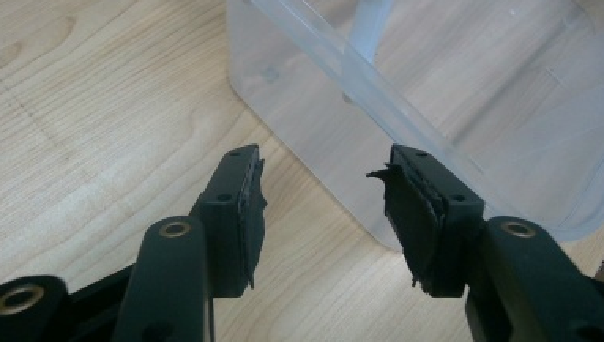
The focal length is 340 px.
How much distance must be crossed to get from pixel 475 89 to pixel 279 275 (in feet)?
0.659

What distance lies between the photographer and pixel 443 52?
26.6cm

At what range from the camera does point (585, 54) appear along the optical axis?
0.299m

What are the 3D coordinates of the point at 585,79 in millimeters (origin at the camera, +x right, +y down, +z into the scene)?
(239, -77, 289)

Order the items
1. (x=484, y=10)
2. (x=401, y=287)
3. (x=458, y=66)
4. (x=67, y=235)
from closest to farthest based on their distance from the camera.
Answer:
1. (x=67, y=235)
2. (x=401, y=287)
3. (x=458, y=66)
4. (x=484, y=10)

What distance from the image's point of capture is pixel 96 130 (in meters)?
0.196

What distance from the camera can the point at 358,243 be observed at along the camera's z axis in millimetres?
205

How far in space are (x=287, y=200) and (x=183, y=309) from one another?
15.0cm

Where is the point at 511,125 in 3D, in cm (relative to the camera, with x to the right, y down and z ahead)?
(15.7, -3.4, 25.7)

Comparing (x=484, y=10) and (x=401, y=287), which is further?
(x=484, y=10)

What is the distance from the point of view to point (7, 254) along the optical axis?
16.8 cm

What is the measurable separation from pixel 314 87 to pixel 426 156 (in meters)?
0.072

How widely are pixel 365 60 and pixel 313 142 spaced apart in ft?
0.250

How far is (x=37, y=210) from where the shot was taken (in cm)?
17.7

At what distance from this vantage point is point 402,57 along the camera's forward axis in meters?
0.256

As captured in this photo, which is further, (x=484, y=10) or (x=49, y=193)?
(x=484, y=10)

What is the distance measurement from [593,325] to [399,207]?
2.09 inches

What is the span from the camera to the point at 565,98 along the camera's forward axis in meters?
0.277

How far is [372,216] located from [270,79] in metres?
0.098

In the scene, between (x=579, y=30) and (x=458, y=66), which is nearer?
(x=458, y=66)

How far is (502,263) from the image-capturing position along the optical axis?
6.4cm

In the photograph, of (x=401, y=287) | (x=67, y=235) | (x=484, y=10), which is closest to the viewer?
(x=67, y=235)

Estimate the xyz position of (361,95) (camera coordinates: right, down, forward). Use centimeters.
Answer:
(2.1, -2.7, 12.2)
